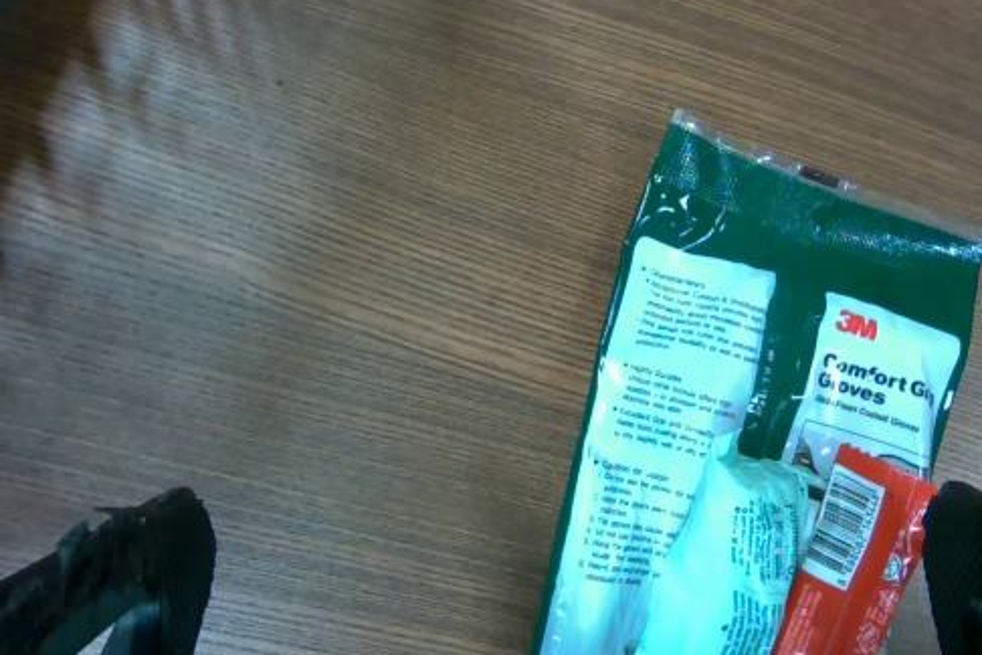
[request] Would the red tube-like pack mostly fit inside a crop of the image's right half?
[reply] yes
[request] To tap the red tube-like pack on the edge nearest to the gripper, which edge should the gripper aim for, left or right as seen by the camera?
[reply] left
